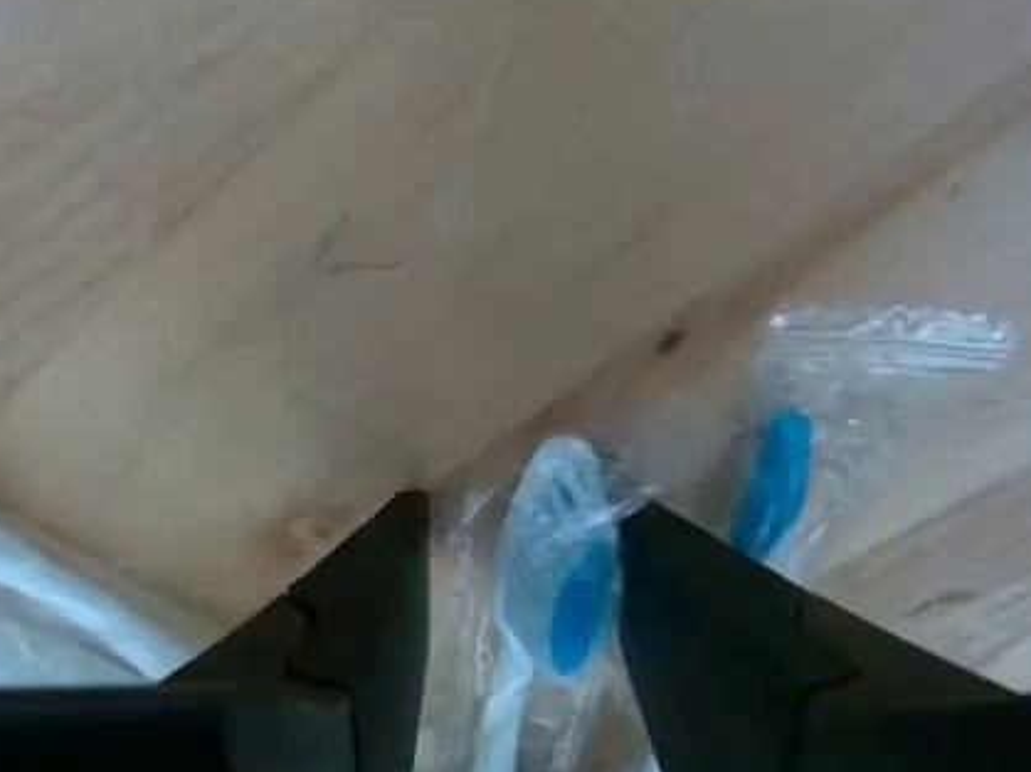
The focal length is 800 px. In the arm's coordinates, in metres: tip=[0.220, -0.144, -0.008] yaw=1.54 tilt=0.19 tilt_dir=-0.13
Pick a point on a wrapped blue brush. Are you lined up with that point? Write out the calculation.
Wrapped blue brush: at (563, 578)
Going straight down, the gripper lands at: (514, 516)
Gap right in the image ≈ 0.006 m
Gap up in the image ≈ -0.006 m
Image right, in the arm's axes = (cos(yaw), sin(yaw)) = (cos(1.54), sin(1.54)) = (0.031, 1.000)
Image up, in the arm's axes = (-sin(yaw), cos(yaw)) = (-1.000, 0.031)
Move = gap right * image right + gap up * image up = 0.006 * (0.031, 1.000) + (-0.006) * (-1.000, 0.031) = (0.006, 0.006) m
Target = tip + move = (0.220, -0.144) + (0.006, 0.006) = (0.226, -0.138) m
Distance to move = sqrt(0.006^2 + 0.006^2) = 0.008 m
Lined up (within 0.02 m)? 0.008 < 0.02, so yes
